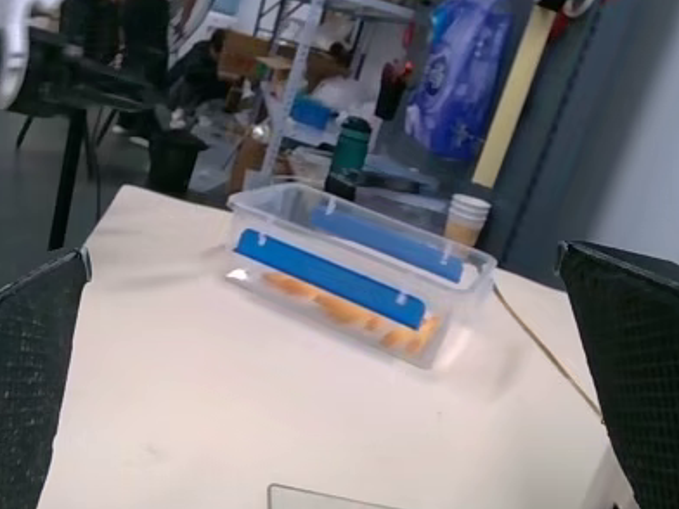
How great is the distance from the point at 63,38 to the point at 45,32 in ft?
0.039

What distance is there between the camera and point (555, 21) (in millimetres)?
1176

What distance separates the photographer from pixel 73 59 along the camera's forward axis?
449 millimetres

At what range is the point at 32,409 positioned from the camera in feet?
0.257

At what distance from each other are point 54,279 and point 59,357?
1.0 cm

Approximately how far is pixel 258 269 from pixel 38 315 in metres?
0.430

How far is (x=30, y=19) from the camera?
0.438 m

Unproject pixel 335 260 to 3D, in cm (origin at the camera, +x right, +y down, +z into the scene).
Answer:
(-0.4, 0.4, 49.6)

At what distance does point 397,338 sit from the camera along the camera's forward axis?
0.509m

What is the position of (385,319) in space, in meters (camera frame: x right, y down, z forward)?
(0.033, 0.047, 0.507)

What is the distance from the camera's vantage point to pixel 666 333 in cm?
7.8

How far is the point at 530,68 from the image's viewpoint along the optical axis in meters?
1.203

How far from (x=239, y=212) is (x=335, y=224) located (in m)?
0.132

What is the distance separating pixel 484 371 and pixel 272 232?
0.193m

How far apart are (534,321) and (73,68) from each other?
0.473 metres

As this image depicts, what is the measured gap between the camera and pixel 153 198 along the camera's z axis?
69.4cm

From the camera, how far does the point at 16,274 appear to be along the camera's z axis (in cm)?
8.0

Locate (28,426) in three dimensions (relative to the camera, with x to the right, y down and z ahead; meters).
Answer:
(-0.036, 0.020, 0.077)
